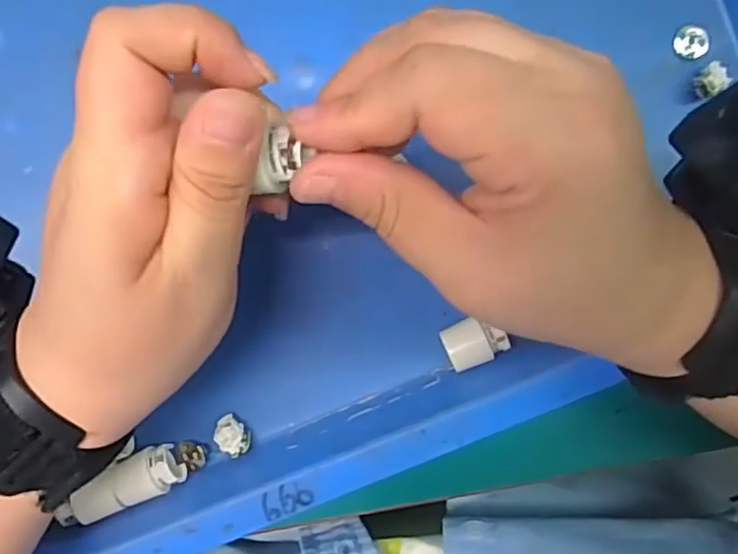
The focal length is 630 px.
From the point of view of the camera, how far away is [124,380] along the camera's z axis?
0.581 feet

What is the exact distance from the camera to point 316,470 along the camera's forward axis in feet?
0.855

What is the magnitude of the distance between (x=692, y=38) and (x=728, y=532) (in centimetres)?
22.0

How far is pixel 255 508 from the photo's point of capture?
26.0cm

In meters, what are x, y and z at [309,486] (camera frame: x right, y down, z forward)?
(-0.025, 0.086, 0.260)

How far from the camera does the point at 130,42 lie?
14.8 cm

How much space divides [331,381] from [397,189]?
0.511ft

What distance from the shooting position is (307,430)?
290 millimetres

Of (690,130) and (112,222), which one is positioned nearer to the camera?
(112,222)

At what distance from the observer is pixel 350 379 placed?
0.304 m

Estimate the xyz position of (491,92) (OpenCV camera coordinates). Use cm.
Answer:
(2.7, -4.1, 14.1)

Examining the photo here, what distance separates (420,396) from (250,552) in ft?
0.362

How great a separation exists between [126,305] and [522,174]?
104mm

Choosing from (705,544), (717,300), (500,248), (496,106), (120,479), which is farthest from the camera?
(120,479)

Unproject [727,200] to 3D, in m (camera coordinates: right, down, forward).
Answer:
(0.103, -0.022, 0.184)

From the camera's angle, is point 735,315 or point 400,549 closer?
point 735,315

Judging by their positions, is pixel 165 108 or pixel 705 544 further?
pixel 705 544

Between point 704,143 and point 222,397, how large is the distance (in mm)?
222

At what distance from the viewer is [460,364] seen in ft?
0.915

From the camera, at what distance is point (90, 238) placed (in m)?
0.158

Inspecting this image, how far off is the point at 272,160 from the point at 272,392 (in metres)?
0.156

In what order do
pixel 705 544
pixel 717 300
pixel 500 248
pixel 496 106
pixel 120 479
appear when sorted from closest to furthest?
1. pixel 496 106
2. pixel 500 248
3. pixel 717 300
4. pixel 705 544
5. pixel 120 479

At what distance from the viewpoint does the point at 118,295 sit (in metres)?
0.162
